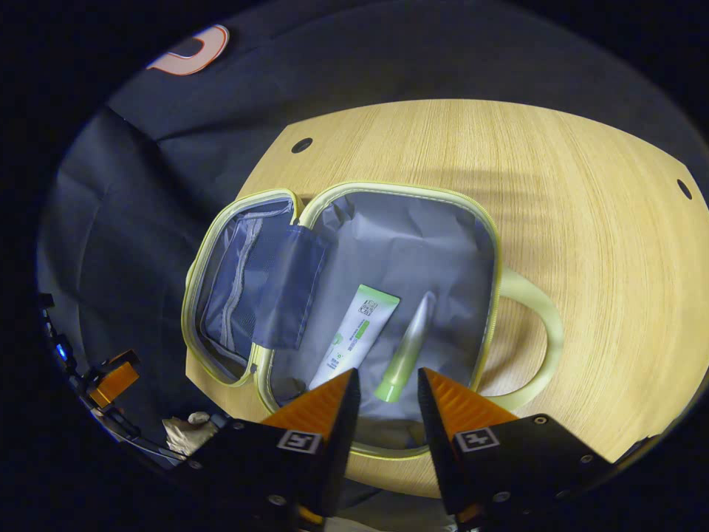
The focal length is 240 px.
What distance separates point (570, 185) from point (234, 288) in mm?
528

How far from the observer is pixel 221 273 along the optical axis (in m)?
0.348

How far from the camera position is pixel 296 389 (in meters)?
0.248

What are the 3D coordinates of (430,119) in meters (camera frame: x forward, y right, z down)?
(0.343, 0.129, -0.310)

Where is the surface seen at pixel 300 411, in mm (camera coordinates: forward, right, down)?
(91, -28, 77)

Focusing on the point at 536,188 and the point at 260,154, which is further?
the point at 260,154

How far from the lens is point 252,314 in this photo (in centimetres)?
29.9

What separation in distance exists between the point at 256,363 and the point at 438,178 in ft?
1.166

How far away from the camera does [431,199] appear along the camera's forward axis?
0.222 m

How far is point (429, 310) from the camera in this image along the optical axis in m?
0.232

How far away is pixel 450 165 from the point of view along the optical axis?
30.1 cm

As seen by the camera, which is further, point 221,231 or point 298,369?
point 221,231

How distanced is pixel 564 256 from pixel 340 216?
293mm

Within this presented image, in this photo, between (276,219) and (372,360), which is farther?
(276,219)

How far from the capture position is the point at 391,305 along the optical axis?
0.253 m

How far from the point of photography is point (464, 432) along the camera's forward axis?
5.9 cm

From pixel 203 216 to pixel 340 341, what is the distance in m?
0.922

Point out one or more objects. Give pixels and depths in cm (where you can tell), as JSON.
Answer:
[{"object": "green-capped tube", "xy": [410, 347]}, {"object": "white tube", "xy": [355, 335], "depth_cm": 24.7}]
